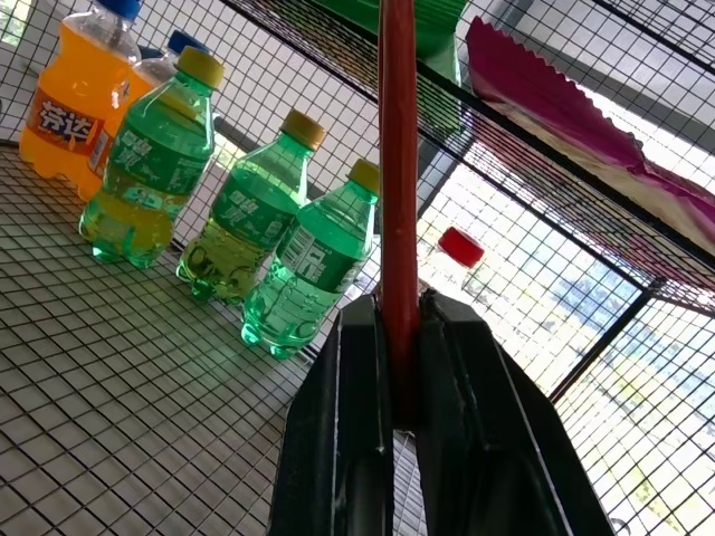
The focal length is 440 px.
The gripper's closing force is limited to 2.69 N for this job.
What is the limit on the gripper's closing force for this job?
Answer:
The closing force is limited to 2.69 N.
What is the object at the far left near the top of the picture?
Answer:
It is a plastic bottle of orange drink.
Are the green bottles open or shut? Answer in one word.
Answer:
Shut
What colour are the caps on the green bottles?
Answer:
The caps on the green bottles are yellow.
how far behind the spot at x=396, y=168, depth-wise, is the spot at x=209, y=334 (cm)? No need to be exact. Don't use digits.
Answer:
twenty-three centimetres
